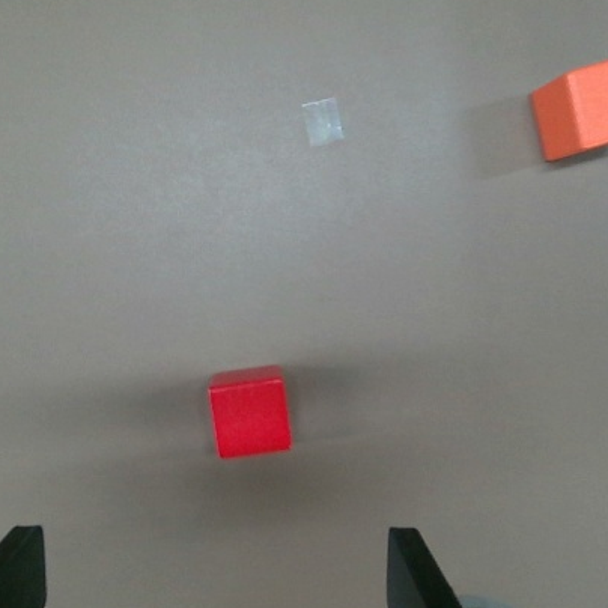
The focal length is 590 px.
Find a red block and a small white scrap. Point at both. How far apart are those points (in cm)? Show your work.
Red block: at (247, 398), depth ≈ 37.2 cm
Small white scrap: at (321, 115), depth ≈ 40.3 cm
Offset across the image ≈ 19.8 cm
Depth offset = 40.3 - 37.2 = 3.1 cm
Total distance = sqrt(offset across the image^2 + depth offset^2) = sqrt(19.8^2 + 3.1^2) = 20.0 cm
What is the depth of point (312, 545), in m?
0.435
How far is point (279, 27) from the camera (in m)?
0.397
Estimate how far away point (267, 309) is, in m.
0.417
